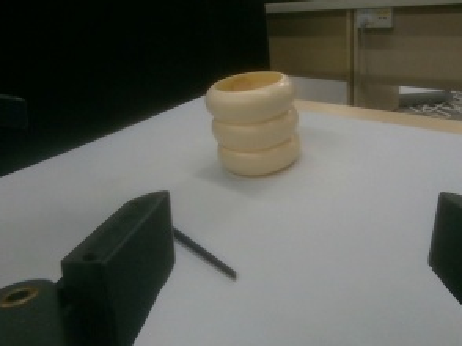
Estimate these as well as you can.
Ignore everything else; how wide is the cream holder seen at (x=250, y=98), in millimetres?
96 mm
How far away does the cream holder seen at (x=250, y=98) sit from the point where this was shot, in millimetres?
347 mm
